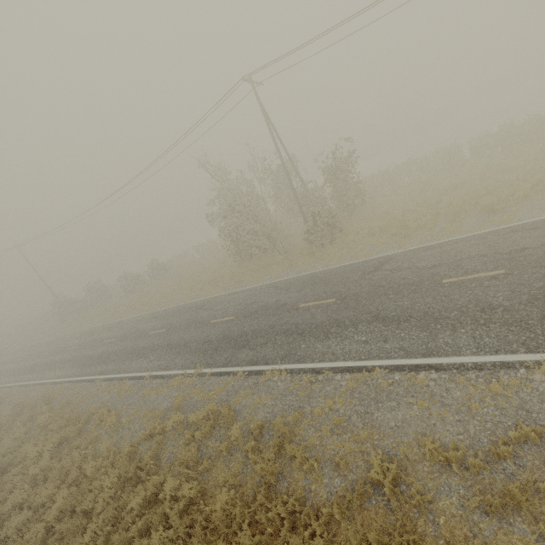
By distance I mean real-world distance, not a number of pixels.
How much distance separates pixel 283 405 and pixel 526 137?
2435cm

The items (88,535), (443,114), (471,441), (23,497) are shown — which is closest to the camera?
(471,441)

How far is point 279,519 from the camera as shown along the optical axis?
581 centimetres

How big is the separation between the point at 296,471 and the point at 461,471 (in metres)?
3.47

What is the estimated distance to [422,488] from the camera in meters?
5.23

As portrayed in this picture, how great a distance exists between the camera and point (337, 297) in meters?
12.0

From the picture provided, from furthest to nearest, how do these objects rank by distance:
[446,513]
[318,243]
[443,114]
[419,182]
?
1. [443,114]
2. [419,182]
3. [318,243]
4. [446,513]

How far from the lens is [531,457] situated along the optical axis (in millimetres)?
4934

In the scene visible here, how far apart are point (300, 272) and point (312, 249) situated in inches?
99.3

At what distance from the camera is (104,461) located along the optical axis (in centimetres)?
946

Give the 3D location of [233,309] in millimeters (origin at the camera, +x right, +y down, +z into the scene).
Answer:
(-2263, 2163, 15914)

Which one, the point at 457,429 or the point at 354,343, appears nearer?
the point at 457,429

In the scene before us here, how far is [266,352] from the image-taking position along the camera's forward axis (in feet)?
35.8

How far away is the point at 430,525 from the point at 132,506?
290 inches

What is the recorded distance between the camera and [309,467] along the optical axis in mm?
6445

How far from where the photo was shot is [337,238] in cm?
1931

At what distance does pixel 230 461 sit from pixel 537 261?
11.2 metres

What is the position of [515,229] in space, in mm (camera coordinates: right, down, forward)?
(9619, -1701, 10781)

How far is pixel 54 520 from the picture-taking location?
27.7ft

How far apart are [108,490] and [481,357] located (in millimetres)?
11178

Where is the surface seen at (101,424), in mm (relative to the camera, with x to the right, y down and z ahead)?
(-7264, 6467, 11594)

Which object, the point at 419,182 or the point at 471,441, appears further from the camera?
the point at 419,182

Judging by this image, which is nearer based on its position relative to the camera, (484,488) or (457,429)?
(484,488)
